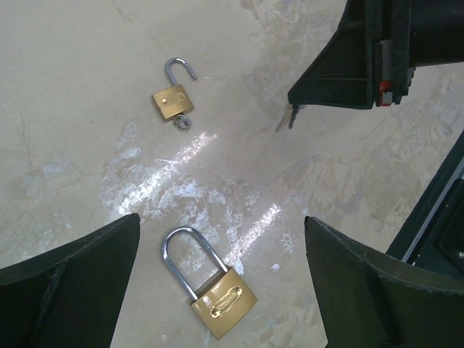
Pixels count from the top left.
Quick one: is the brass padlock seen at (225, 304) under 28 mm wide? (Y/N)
N
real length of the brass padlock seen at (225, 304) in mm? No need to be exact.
112 mm
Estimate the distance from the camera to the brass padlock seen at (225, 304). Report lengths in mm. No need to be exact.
283 mm
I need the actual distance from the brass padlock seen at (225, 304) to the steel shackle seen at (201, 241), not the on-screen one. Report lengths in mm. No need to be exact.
67 mm
